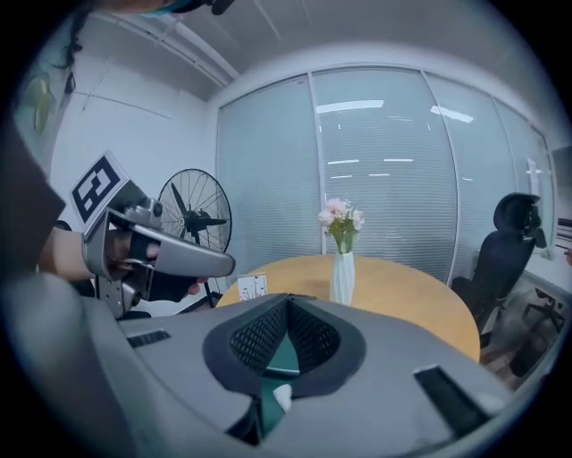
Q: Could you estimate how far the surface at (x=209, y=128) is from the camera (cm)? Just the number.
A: 133.1
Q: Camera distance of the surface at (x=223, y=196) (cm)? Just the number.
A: 88.8
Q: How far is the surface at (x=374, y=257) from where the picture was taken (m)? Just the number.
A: 0.894
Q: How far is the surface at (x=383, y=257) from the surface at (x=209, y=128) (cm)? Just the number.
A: 228.3
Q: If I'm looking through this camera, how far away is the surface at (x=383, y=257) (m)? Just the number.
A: 0.871
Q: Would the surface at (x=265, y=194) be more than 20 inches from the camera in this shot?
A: Yes.
